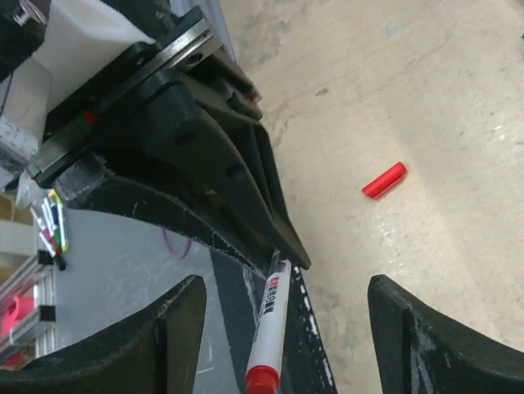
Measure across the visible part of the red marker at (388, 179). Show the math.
Real size ≈ 4.0 cm
Endpoints: (367, 196), (405, 167)
Size in pixels = √((405 − 367)² + (196 − 167)²) = 48 px
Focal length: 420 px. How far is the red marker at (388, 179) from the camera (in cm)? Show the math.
Distance from the camera = focal length × real size / size in pixels = 420 × 4.0 / 48 = 35.0 cm
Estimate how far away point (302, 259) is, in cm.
21.1
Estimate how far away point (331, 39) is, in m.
0.445
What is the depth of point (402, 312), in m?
0.103
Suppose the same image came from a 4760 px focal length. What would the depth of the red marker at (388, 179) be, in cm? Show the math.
Distance from the camera = focal length × real size / size in pixels = 4760 × 4.0 / 48 = 396.7 cm
